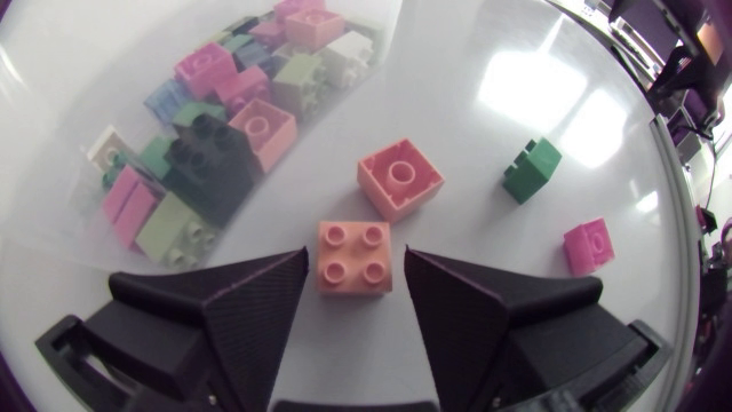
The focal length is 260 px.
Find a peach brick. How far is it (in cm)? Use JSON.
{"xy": [356, 254], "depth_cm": 10.1}
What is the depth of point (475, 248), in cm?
12.9
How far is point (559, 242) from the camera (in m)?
0.130
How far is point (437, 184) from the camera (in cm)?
12.2
